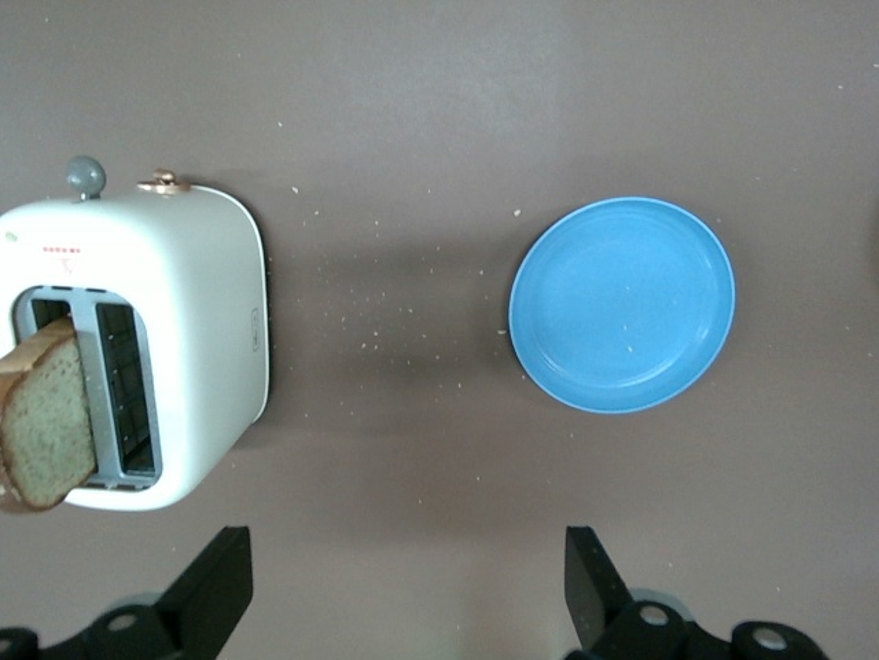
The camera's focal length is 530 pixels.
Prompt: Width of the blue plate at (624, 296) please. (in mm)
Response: 198 mm

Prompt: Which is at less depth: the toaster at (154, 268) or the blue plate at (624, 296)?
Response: The toaster

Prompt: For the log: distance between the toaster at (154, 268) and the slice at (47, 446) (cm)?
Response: 13.0 cm

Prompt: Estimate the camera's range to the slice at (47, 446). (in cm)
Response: 33.1 cm

